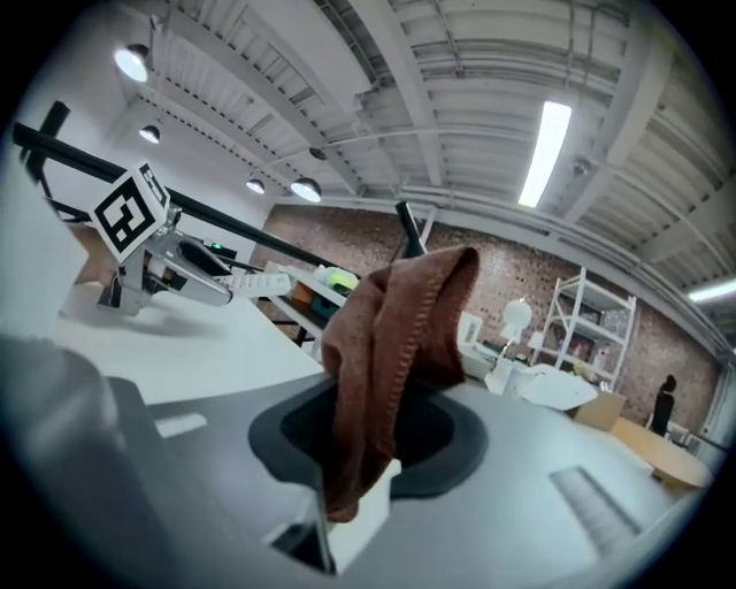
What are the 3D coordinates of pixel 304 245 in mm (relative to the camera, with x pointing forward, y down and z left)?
(4092, -1033, 1643)

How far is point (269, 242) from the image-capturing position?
954 mm

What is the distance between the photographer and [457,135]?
5.021 ft

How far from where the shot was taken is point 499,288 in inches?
81.38

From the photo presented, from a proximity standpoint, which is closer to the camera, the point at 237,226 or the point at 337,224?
the point at 237,226

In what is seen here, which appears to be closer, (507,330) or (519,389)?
(519,389)

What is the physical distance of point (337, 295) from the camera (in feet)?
1.823

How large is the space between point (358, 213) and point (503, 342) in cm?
344.0

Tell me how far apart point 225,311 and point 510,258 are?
2920 millimetres

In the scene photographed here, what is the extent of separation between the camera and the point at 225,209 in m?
4.054

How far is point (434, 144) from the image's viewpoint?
5.427 ft

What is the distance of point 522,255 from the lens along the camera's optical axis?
6.467ft

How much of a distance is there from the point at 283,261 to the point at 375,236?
108.99 inches

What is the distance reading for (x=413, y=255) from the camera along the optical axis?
66.1cm

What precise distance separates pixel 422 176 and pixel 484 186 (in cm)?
100.1

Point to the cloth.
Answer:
(384, 368)

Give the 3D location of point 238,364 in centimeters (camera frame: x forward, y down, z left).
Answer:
(18.5, 10.2, 17.3)

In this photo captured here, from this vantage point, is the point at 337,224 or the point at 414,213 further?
the point at 337,224
